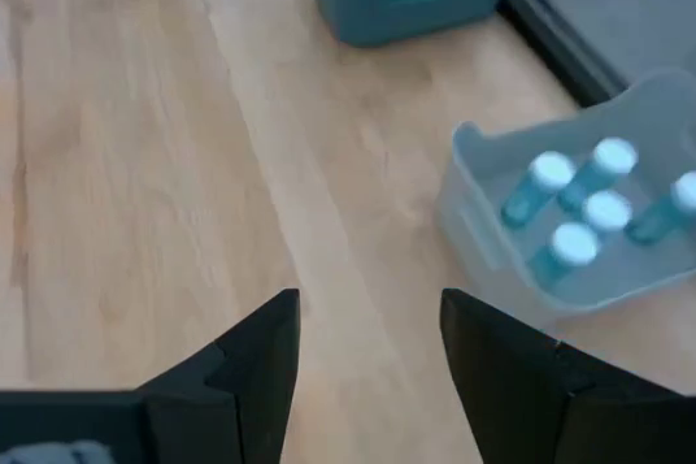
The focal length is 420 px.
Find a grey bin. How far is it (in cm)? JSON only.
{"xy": [666, 115], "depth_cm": 31.3}
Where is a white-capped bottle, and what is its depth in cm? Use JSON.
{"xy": [614, 157], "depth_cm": 28.5}
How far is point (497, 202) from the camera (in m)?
0.340
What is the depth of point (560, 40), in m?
0.406
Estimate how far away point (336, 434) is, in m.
0.260
